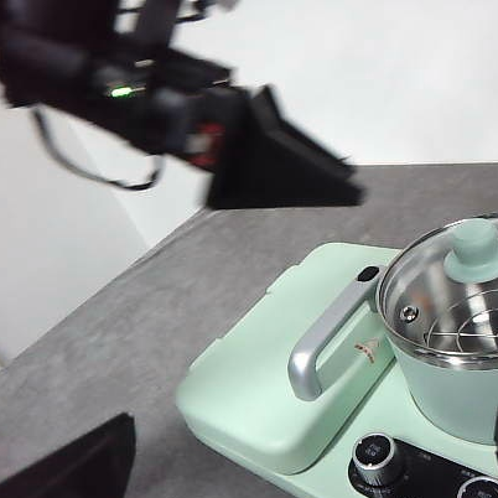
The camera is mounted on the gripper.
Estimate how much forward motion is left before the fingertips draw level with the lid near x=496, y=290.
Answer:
0.252 m
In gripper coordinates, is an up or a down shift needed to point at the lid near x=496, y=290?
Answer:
Down
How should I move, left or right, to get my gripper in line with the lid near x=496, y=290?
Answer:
Right
